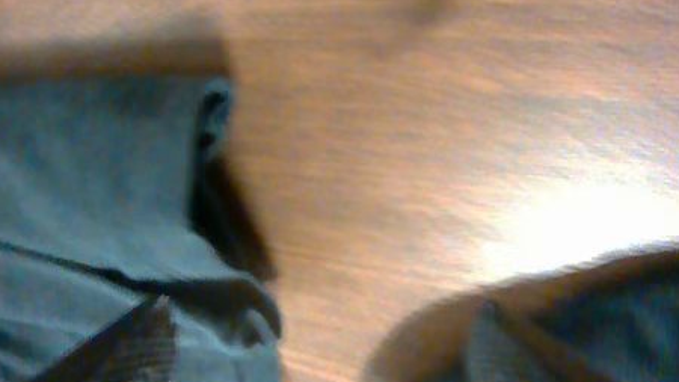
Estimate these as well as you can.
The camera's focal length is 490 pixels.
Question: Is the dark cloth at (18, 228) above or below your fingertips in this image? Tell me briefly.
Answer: In the image, the dark cloth at (18, 228) is above the fingertips.

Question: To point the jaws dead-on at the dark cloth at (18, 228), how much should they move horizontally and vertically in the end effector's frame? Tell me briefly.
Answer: You'd move 11.9 cm to the left and 3.9 cm down.

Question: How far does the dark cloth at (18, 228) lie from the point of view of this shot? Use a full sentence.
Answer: From the lens, the dark cloth at (18, 228) is about 19.1 cm away.

